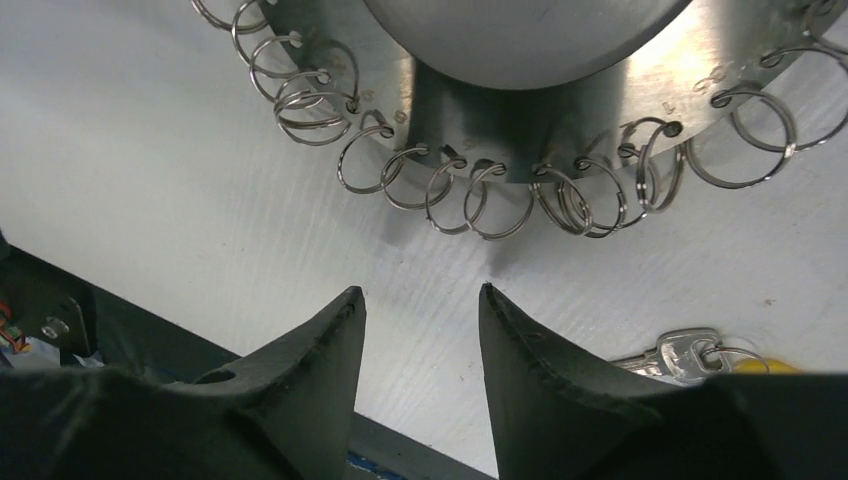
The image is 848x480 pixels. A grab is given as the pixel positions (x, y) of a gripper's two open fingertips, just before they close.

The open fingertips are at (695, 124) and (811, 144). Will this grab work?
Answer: Yes

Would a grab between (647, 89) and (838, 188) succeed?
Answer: Yes

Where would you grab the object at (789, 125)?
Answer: [[681, 136], [828, 146]]

